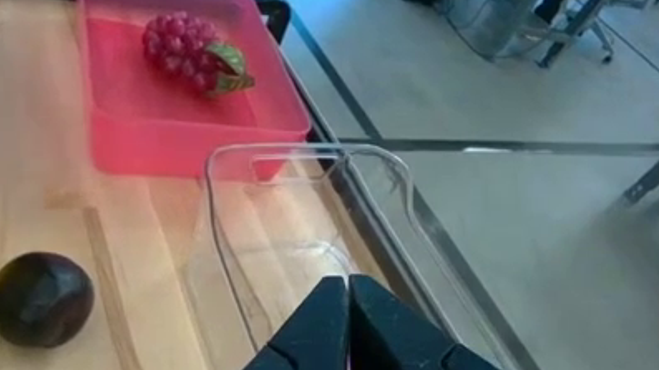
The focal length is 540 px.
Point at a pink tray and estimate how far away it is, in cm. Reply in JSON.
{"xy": [160, 126], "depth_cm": 41.6}
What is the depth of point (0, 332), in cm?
30.4
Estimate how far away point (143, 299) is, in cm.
38.2
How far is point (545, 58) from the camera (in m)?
3.544
